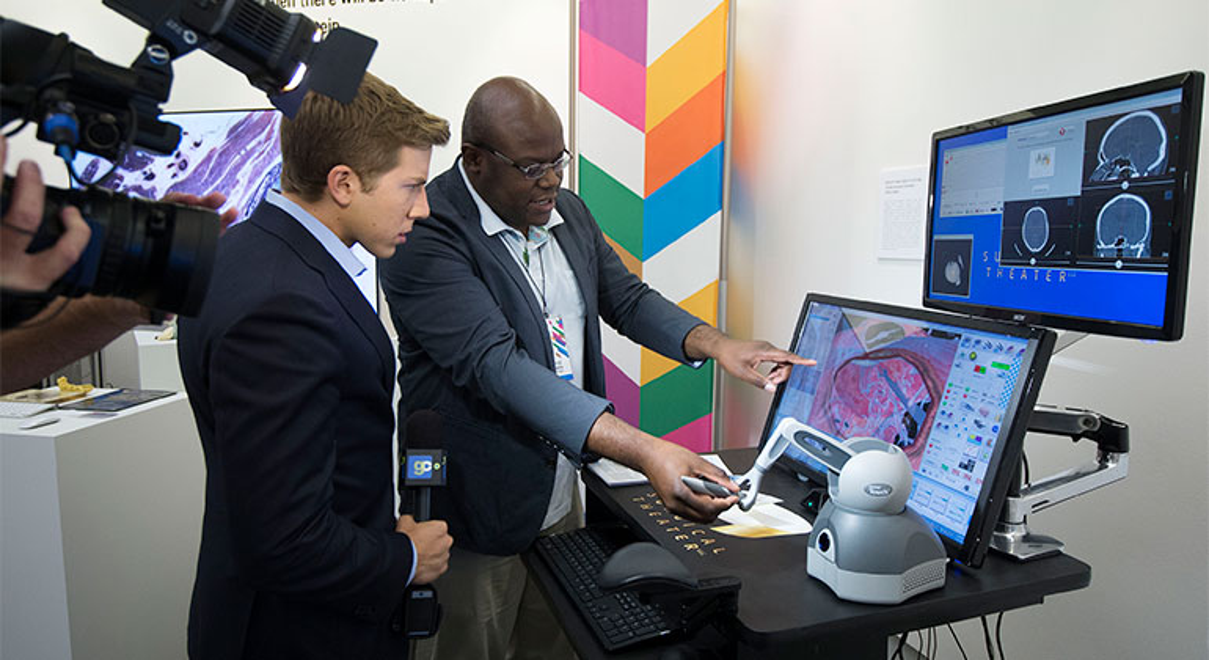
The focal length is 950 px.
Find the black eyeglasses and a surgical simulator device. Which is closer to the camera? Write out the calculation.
Black eyeglasses: pixel (534, 167), depth ≈ 155.8 cm
Surgical simulator device: pixel (859, 517), depth ≈ 109.2 cm
Compare the depths: 109.2 < 155.8
Closer to the camera: surgical simulator device
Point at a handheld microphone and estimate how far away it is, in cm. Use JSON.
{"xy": [421, 509], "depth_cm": 124.6}
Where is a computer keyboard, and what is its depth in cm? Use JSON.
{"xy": [591, 599], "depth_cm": 122.2}
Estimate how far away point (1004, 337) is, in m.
1.148
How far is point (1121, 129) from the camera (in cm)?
107.5
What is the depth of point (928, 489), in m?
1.205
